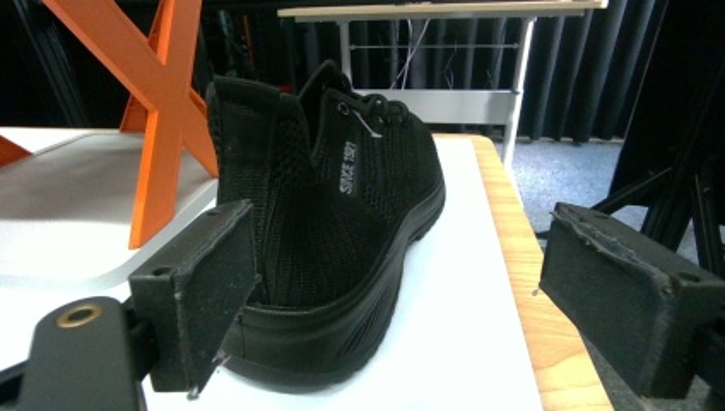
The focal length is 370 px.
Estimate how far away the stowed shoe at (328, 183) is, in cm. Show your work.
Actual size ≈ 15.9 cm
Edges: (321, 67), (340, 379)
Size in the image = √((340 − 321)² + (379 − 67)²) = 313 px
Distance = focal length × actual size ÷ size in the image = 370 × 15.9 ÷ 313 = 18.8 cm
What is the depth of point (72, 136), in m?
0.495
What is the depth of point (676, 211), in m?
1.076
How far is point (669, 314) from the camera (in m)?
0.061
